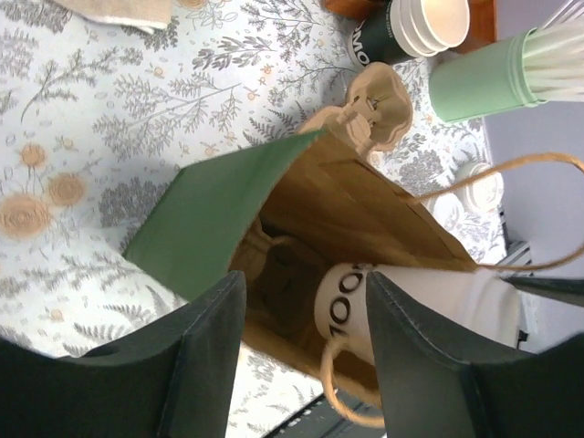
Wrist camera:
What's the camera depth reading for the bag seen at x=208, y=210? Approximately 26.1 cm.
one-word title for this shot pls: Packing
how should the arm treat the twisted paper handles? Gently, without snagging or tearing them
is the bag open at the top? Yes, its mouth is open and you can see inside.
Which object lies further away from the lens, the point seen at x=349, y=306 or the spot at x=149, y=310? The spot at x=149, y=310.
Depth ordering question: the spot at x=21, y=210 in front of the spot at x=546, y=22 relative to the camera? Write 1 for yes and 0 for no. 1
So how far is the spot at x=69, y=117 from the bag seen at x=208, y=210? Approximately 21.3 cm.
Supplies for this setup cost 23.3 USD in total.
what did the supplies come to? They came to 23.3 USD in total.
